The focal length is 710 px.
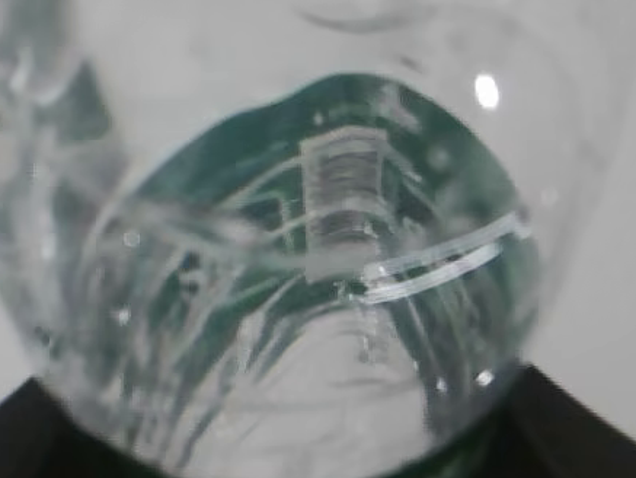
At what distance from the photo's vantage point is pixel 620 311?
0.365 meters

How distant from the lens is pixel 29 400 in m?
0.087

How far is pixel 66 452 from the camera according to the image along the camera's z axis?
0.082 meters

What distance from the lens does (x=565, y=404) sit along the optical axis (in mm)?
90

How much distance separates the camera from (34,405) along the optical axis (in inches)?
3.38

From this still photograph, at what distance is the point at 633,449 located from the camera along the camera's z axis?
8.1 centimetres

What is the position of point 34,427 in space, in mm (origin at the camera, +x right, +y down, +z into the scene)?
(-32, 21, 81)

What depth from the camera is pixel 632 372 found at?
0.367m

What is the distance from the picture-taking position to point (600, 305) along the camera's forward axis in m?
0.364

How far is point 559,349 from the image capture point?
368 millimetres
